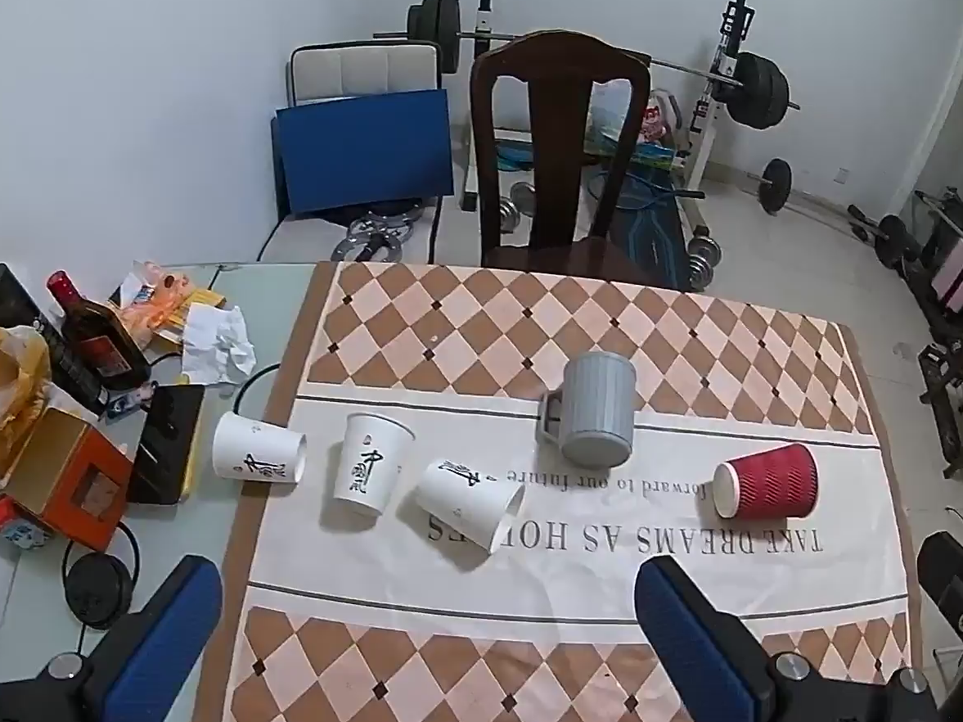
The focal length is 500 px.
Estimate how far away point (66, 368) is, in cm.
49.5
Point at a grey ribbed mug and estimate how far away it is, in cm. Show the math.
Pixel: (596, 394)
Edge pixels: (583, 467), (589, 352)
Size in the image = √((589 - 583)² + (467 - 352)²) = 115 px
Physical size ≈ 12.1 cm
Distance = focal length · physical size / size in the image = 500 · 12.1 / 115 = 52.6 cm
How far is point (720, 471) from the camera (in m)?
0.479
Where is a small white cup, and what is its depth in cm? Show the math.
Pixel: (250, 449)
Edge pixels: (253, 480), (265, 422)
Size in the image = √((265 - 253)² + (480 - 422)²) = 59 px
Physical size ≈ 6.1 cm
Distance = focal length · physical size / size in the image = 500 · 6.1 / 59 = 51.7 cm
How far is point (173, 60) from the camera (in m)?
0.615
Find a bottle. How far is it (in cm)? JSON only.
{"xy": [92, 327], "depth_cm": 50.5}
